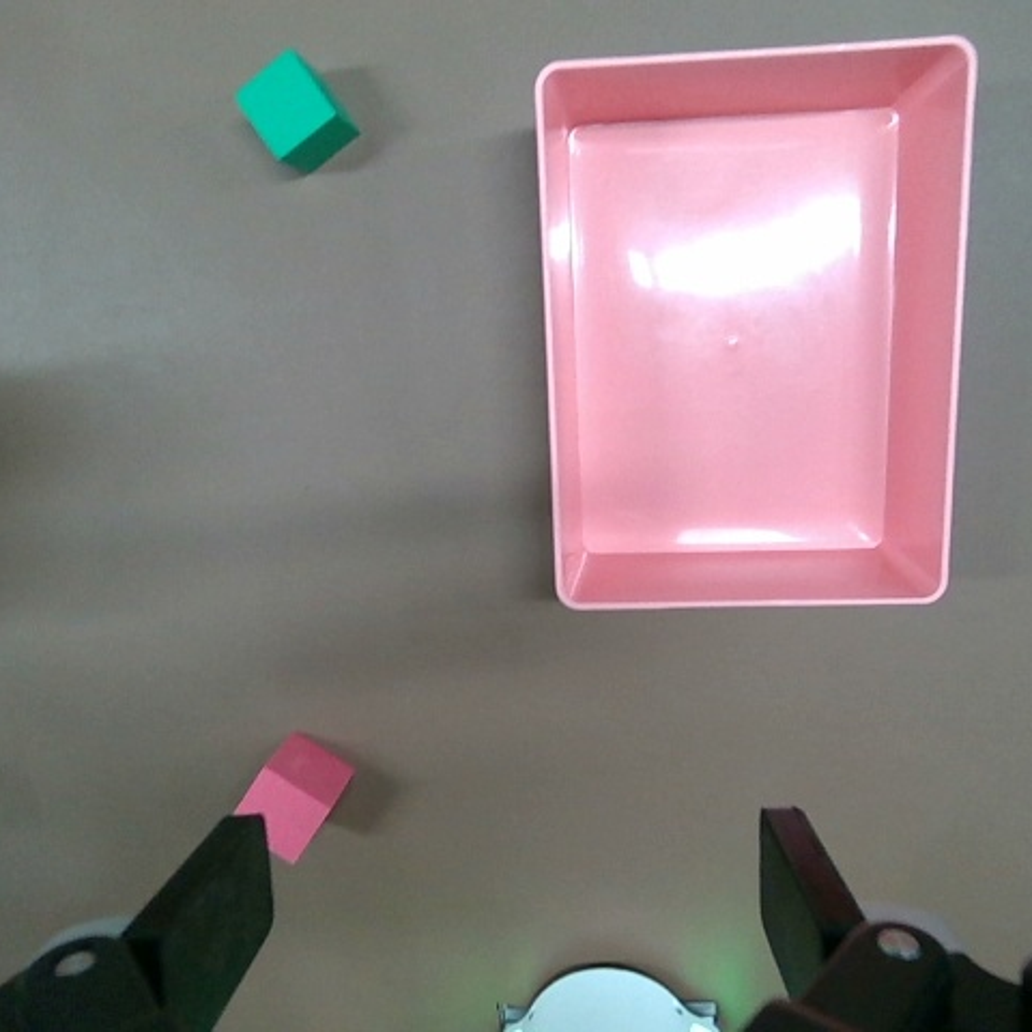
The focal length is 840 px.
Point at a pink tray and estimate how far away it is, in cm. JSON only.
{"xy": [753, 213], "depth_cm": 56.1}
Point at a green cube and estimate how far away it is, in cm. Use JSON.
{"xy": [287, 102], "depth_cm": 52.5}
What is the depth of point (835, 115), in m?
0.542
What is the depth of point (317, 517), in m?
0.635
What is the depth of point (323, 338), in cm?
60.3
